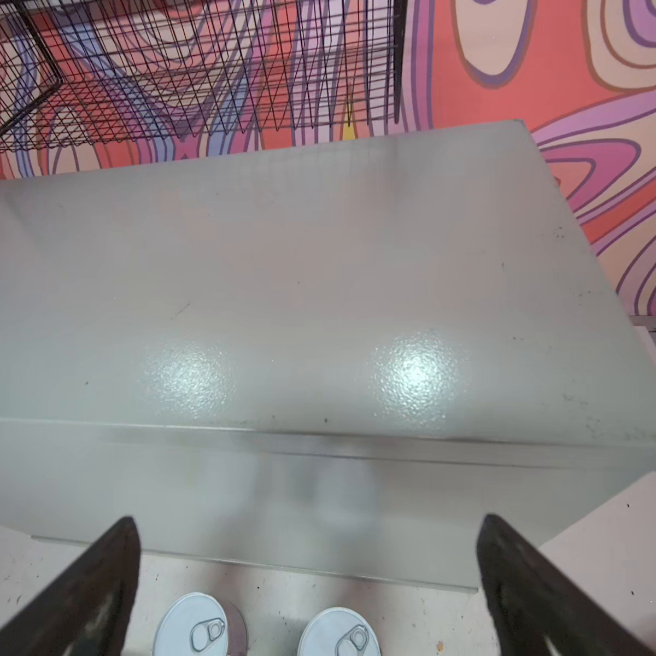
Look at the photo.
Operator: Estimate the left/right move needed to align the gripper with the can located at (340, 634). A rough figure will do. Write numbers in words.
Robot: right: thirty-seven millimetres
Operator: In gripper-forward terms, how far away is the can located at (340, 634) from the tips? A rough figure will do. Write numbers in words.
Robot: one hundred fifteen millimetres
